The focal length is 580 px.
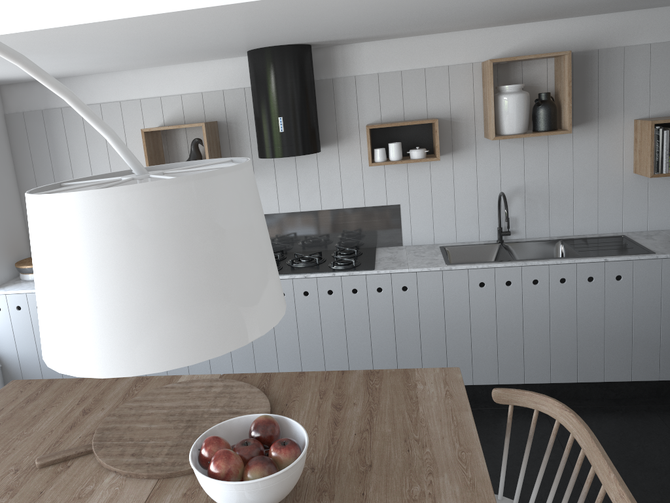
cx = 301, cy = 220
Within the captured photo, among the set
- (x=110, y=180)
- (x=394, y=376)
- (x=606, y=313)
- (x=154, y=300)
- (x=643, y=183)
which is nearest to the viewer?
(x=154, y=300)

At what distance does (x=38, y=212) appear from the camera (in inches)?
35.9

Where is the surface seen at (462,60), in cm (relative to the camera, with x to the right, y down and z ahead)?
(104, -104, 377)

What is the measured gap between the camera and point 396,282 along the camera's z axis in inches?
139

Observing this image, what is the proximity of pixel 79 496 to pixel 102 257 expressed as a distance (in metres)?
1.12

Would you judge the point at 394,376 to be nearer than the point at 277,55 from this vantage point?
Yes

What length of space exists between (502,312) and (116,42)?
2.61 meters

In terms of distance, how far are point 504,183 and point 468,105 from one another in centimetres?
57

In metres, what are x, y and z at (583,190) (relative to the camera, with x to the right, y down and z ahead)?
(1.86, -0.20, 3.81)

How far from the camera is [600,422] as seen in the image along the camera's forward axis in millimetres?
3278

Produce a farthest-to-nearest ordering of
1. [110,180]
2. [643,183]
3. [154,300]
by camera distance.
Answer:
[643,183]
[110,180]
[154,300]

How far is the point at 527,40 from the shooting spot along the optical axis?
368cm

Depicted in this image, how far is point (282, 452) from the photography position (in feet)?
4.89

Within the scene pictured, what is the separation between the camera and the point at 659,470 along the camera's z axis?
2.83m

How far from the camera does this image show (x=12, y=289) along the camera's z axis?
156 inches

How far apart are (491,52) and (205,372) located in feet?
9.19

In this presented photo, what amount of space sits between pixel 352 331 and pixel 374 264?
44 cm

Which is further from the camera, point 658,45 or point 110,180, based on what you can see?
point 658,45

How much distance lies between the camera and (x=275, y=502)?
145 centimetres

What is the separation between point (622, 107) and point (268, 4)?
2.67 metres

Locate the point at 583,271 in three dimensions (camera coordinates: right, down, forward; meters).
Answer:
(1.64, 0.30, 3.36)

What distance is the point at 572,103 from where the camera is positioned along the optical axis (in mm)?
3714
